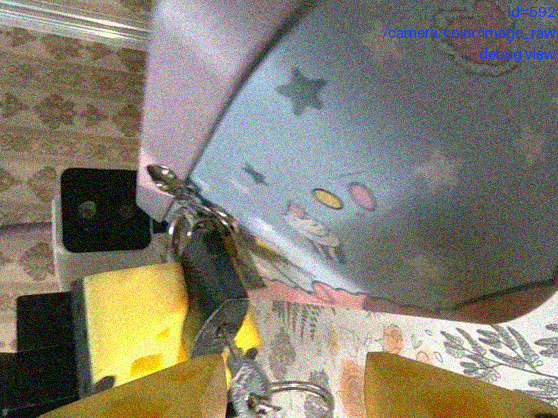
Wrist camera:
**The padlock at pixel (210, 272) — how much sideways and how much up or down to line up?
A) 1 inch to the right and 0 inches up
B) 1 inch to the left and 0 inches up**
B) 1 inch to the left and 0 inches up

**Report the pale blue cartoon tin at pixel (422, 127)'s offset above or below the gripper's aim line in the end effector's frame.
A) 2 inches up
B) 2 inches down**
A) 2 inches up

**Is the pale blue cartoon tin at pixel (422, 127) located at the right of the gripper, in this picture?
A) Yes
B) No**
A) Yes

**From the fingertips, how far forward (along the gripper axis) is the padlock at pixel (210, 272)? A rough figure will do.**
1 inch

